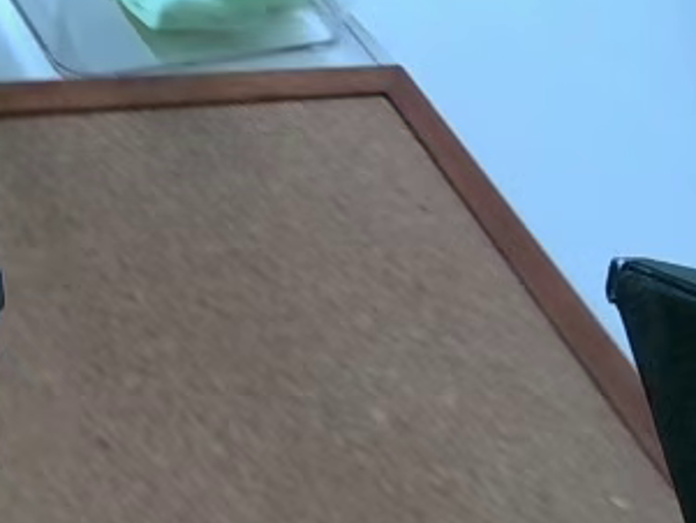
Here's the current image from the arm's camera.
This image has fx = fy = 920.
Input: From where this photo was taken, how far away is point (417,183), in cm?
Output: Approximately 35.5 centimeters
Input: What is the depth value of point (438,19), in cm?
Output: Approximately 46.7 centimeters
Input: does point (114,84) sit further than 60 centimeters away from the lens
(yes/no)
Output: No
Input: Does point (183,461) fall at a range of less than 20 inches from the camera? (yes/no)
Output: Yes
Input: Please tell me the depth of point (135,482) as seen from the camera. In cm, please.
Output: Approximately 23.0 centimeters
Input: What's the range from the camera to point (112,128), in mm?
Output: Approximately 320 millimeters
